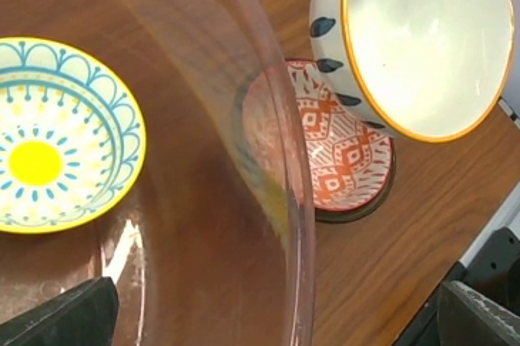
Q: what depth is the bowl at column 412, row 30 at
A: 30.0 centimeters
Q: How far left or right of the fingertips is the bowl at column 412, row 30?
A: right 6.7 centimeters
